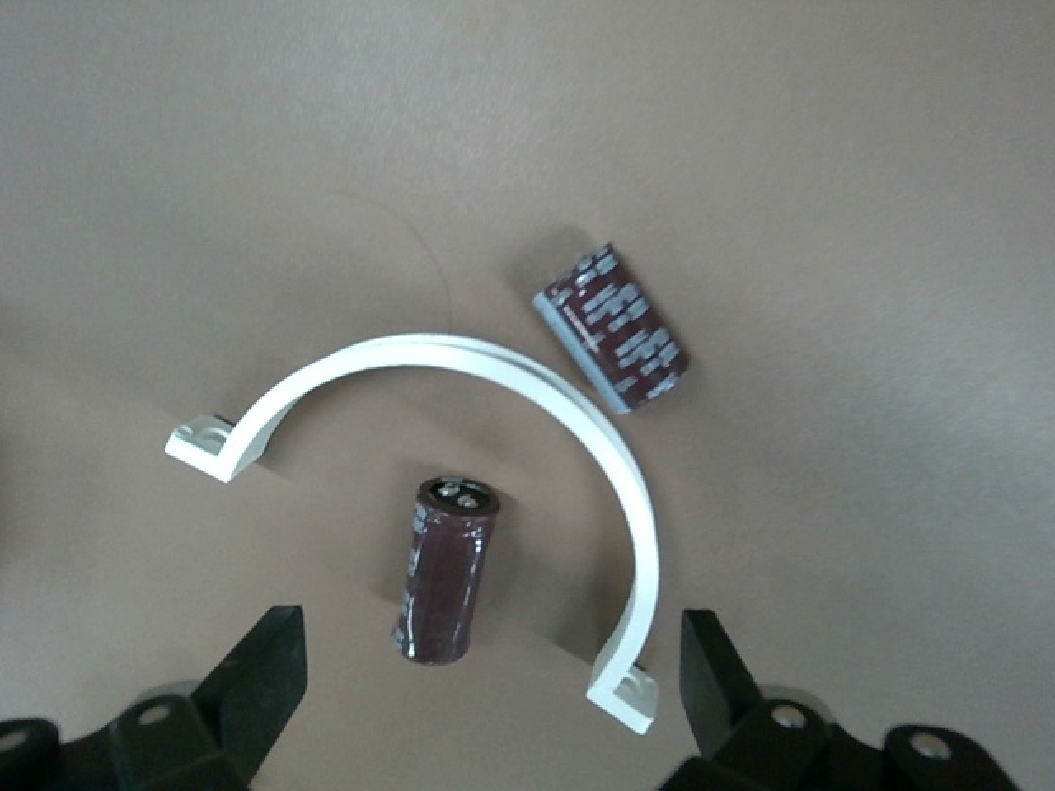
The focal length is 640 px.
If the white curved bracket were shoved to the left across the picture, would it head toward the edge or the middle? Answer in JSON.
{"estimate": "the edge"}
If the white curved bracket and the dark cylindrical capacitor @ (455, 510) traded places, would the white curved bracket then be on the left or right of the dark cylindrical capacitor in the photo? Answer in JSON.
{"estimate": "right"}
